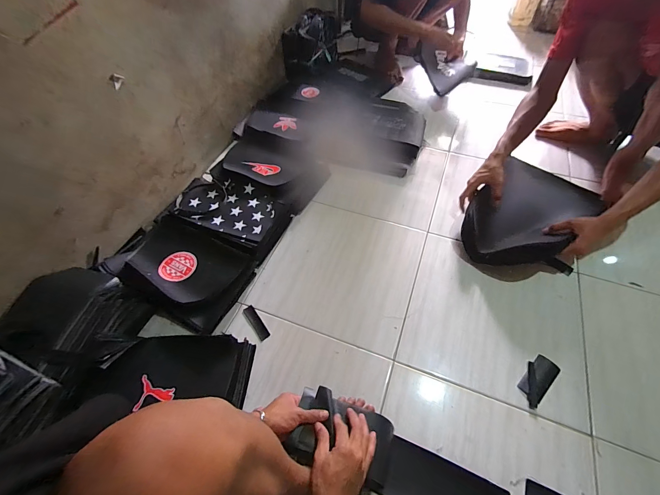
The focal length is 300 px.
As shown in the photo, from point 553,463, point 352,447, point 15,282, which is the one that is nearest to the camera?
point 352,447

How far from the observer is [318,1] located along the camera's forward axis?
1.48 metres

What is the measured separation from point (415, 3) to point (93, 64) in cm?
122.3

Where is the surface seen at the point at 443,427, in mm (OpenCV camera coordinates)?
(228, 364, 616)

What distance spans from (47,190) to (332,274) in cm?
66.4

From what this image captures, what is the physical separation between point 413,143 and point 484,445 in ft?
2.88

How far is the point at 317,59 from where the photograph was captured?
4.555 feet

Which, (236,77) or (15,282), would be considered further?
(236,77)

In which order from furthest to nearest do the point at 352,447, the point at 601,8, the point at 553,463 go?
the point at 601,8 → the point at 553,463 → the point at 352,447

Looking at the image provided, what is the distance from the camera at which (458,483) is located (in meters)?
0.56

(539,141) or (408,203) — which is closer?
(408,203)

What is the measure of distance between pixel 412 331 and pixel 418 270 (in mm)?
175

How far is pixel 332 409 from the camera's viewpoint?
0.56 meters

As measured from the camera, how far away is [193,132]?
0.98 metres

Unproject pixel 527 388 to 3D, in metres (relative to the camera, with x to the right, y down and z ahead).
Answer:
(0.422, 0.300, 0.650)

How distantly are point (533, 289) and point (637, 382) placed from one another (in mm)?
261

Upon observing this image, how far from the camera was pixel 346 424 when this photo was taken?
53.0 cm

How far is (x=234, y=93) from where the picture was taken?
1.09 metres

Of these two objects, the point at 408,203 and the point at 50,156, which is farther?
the point at 408,203

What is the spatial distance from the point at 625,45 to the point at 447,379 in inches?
38.16

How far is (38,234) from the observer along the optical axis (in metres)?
0.66

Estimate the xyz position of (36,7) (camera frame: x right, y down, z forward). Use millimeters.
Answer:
(-530, -433, 548)

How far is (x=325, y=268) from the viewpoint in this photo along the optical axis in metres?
0.84
